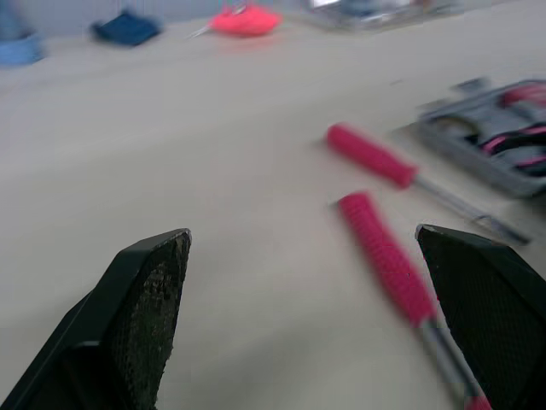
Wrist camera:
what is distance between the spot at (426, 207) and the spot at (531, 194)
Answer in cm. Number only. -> 7.3
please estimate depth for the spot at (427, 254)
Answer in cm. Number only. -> 9.9
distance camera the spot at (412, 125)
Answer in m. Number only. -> 0.339
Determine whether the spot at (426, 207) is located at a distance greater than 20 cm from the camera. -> yes
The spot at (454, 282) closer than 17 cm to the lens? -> yes
